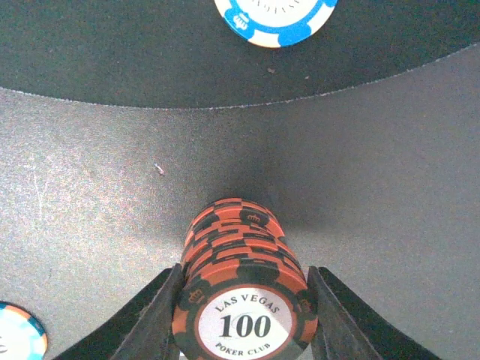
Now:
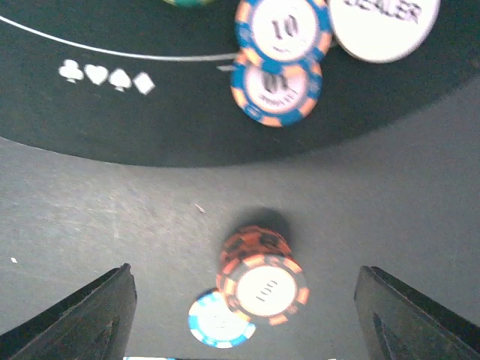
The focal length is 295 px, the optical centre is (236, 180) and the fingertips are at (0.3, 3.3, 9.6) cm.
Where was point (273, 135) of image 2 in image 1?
[268, 62]
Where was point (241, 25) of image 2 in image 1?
out of view
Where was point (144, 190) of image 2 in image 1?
[78, 140]
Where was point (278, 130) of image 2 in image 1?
[276, 53]
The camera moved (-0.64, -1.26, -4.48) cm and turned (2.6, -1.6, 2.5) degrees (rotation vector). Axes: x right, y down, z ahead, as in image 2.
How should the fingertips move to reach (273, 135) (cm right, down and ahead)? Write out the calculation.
Match in image 1: (268, 62)
Lens distortion: small
Corrected for the turn = (268, 62) rotated by (-2.6, 1.6, -2.5) degrees = (271, 75)
Disparity in y = 75 − 135 = -60 px
Pixels from centre = 75 − 180 = -105 px
Depth = (focal length × move down − pixels from centre × move ahead) / disparity = (295 × (-1.26) − (-105) × (-4.48)) / (-60) = (-371.7 − 470.4) / (-60) = -842.1 / (-60) = 14.0 cm
Right of the camera = (x − centre x) × depth / focal length = (273 − 236) × 14.0 / 295 = 1.8 cm
Down from the camera = (y − centre y) × depth / focal length = (135 − 180) × 14.0 / 295 = -2.1 cm
Offset = (right, down, depth) − fingertips = (1.8, -2.1, 14.0) − (0.3, 3.3, 9.6) = (1.5, -5.4, 4.4) cm
Is that point where the fingertips would close? no
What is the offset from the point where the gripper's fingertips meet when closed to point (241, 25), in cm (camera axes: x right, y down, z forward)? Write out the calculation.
Match in image 1: out of view, so can't triangulate
Depth ≈ 12.4 cm
Right of the camera = (x − centre x) × depth / focal length = (241 − 236) × 12.4 / 295 = 0.2 cm
Down from the camera = (y − centre y) × depth / focal length = (25 − 180) × 12.4 / 295 = -6.5 cm
Offset = (right, down, depth) − fingertips = (0.2, -6.5, 12.4) − (0.3, 3.3, 9.6) = (-0.1, -9.8, 2.8) cm
Is that point where the fingertips would close? no
